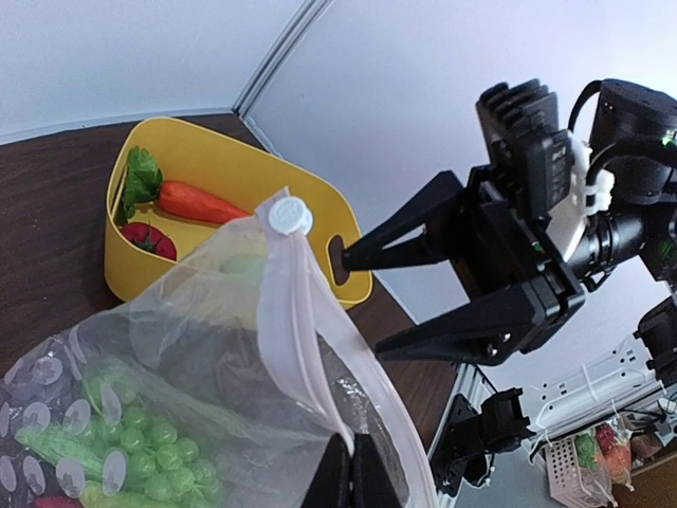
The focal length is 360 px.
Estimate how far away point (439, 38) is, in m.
0.514
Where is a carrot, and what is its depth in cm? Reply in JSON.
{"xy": [182, 200], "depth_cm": 41.2}
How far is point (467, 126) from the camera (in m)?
0.551
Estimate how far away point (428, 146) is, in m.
0.591
